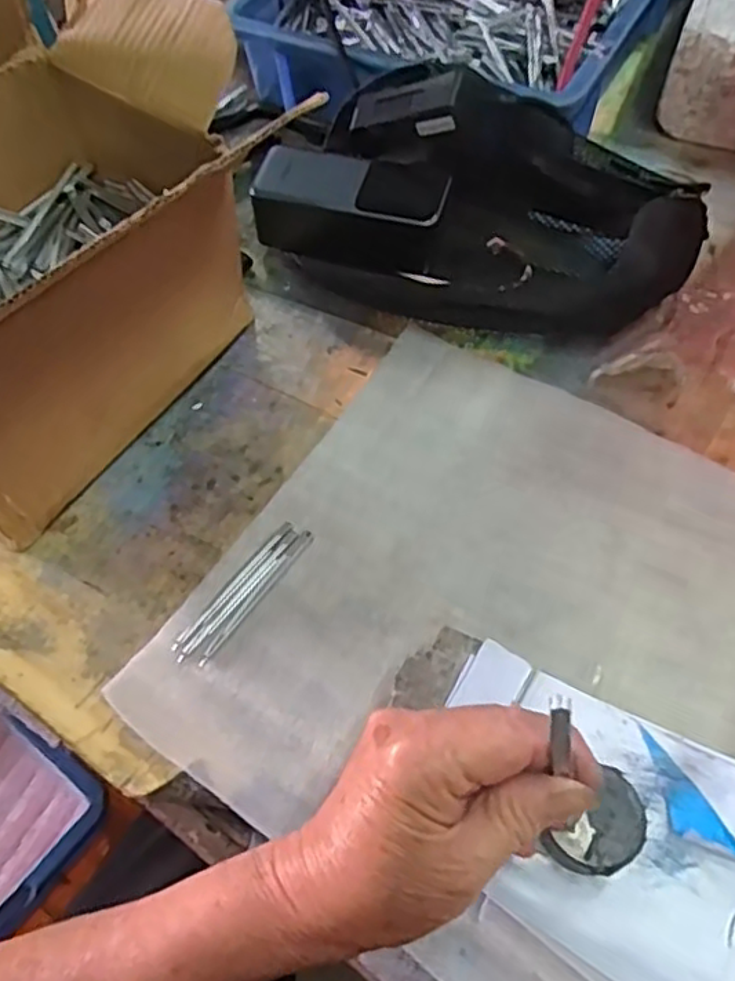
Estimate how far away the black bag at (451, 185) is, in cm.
51.9
